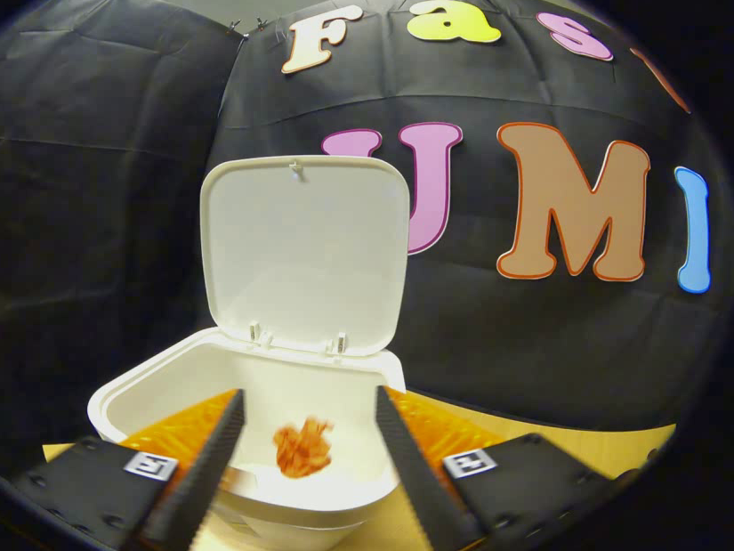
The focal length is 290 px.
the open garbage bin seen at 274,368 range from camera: 269 mm
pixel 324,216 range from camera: 243 mm
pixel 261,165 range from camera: 229 mm
